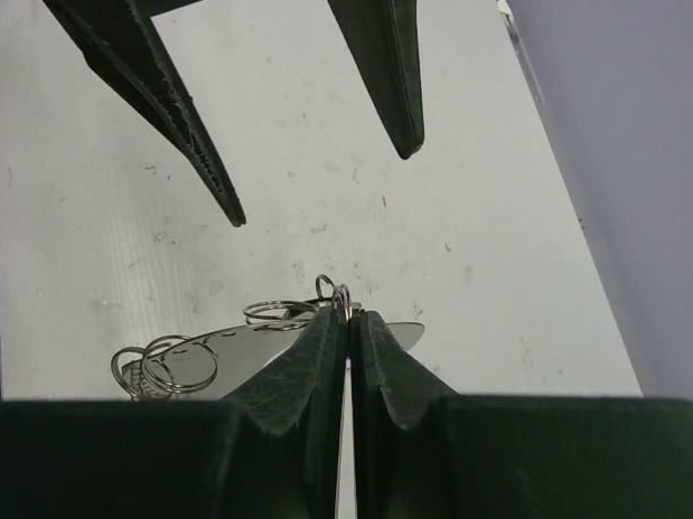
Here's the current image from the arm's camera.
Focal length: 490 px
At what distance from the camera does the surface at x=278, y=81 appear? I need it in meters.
Approximately 0.513 meters.
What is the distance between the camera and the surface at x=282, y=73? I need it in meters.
Maybe 0.519 meters.
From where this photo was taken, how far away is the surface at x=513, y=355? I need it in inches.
The surface at x=513, y=355 sits about 21.6 inches away.
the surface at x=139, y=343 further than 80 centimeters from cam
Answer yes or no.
no
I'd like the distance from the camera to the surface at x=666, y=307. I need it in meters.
I'd estimate 0.659 meters.
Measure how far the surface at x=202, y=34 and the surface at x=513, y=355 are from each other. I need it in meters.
Just about 0.476 meters.
